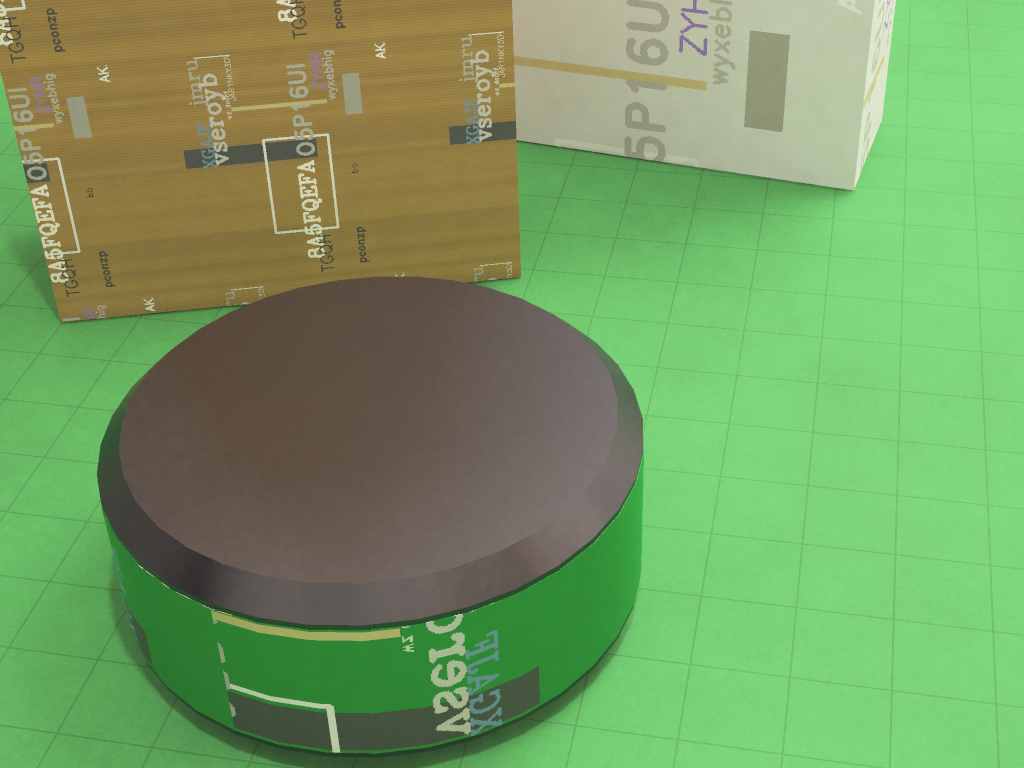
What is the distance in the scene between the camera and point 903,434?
0.297 meters

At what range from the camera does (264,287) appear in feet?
1.100

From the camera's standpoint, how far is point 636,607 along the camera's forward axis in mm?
263

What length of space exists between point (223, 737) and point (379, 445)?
0.165ft

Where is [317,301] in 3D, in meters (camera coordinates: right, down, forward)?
(-0.033, -0.014, 0.275)

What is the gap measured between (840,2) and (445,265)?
101 mm

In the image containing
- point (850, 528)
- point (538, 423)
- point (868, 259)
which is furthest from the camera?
point (868, 259)

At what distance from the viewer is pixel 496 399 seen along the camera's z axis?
9.89 inches

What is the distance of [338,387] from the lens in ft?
0.837

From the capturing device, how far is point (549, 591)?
0.748 ft

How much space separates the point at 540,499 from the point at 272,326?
2.51 inches

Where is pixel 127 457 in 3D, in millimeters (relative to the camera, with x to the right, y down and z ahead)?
(-58, 11, 242)

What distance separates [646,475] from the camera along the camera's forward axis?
0.950 ft

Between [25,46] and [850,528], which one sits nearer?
[850,528]

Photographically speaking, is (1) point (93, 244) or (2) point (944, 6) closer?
(1) point (93, 244)

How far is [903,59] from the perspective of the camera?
42.2cm

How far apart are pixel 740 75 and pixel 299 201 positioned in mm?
106
